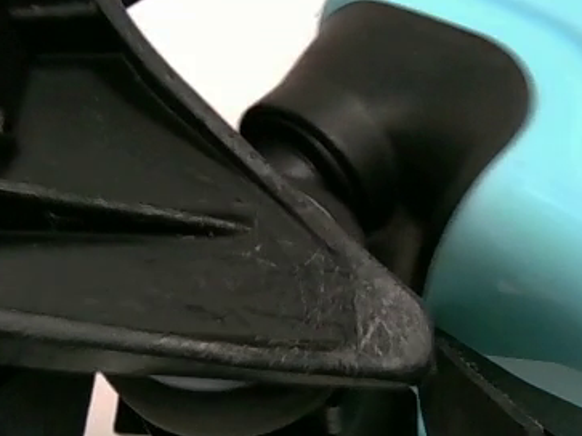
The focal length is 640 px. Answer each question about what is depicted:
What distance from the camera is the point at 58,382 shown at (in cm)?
12.4

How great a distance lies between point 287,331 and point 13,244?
44mm

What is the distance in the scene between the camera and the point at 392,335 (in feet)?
0.33

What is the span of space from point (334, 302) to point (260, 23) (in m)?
0.50

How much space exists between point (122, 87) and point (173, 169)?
0.02 meters

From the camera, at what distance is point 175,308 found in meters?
0.10

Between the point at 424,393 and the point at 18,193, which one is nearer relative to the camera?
the point at 18,193

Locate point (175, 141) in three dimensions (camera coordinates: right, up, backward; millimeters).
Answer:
(-21, 13, -114)

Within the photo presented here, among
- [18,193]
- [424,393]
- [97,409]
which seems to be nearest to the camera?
[18,193]

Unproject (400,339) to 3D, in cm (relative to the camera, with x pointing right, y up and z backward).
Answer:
(1.7, -1.9, -10.0)

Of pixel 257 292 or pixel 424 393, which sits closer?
pixel 257 292

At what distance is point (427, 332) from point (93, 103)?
0.07 m

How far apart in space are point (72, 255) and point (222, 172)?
0.03 m

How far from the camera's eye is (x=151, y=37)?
1.842ft

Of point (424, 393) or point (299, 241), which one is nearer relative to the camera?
point (299, 241)

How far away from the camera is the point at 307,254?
0.11 m

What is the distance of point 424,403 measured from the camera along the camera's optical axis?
0.14 meters

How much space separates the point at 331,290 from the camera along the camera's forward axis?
102mm

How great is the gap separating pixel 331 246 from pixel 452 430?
46mm

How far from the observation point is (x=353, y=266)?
105 mm

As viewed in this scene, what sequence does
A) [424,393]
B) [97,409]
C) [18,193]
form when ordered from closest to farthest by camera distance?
[18,193] < [424,393] < [97,409]

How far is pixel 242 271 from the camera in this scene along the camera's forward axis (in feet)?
0.33

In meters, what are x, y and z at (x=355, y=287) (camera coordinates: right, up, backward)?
(0.010, -0.011, -0.103)
